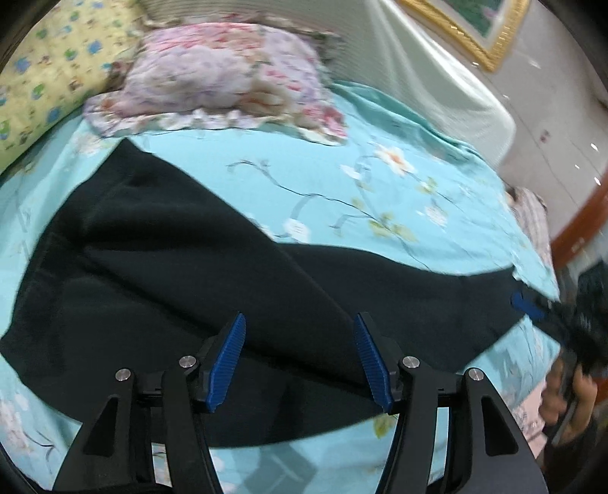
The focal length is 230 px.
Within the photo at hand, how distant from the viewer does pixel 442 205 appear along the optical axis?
400mm

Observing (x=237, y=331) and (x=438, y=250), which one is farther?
(x=438, y=250)

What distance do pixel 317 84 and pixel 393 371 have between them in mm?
474

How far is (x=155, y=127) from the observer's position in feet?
0.854

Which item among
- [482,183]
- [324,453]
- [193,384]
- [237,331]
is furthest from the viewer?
[482,183]

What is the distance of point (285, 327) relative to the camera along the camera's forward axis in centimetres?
15.3

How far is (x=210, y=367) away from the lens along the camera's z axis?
7.3 cm

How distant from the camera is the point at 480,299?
0.268 m

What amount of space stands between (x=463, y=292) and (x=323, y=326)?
0.787ft

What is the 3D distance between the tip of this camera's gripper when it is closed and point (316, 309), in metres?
0.033

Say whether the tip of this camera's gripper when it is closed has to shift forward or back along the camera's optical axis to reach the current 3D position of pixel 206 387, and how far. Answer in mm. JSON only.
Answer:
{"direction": "back", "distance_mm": 66}

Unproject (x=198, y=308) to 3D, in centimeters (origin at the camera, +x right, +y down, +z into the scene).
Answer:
(-6.9, 3.7, 14.7)

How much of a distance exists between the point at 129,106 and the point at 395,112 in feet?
1.961

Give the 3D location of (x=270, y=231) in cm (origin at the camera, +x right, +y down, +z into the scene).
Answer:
(-3.0, -2.4, 23.7)

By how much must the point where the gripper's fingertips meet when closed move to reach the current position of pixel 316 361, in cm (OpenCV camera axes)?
(1.3, 4.1, 2.4)

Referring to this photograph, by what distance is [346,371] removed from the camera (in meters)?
0.159

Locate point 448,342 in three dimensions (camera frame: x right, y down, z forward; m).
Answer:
(0.174, 0.103, 0.219)

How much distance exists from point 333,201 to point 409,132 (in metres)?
0.407

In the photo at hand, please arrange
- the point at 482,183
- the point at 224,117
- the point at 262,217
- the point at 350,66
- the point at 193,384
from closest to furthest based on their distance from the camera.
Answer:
1. the point at 193,384
2. the point at 262,217
3. the point at 224,117
4. the point at 350,66
5. the point at 482,183

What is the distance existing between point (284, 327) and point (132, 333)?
0.376 ft

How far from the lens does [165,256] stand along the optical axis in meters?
0.152

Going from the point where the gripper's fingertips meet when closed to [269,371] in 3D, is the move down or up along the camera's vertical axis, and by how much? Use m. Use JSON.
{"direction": "down", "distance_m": 0.049}

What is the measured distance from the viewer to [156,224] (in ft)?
0.480

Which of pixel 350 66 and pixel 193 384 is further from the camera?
pixel 350 66

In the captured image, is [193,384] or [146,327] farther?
[146,327]

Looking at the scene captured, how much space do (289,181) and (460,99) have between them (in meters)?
0.697

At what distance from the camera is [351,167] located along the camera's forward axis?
1.178 ft
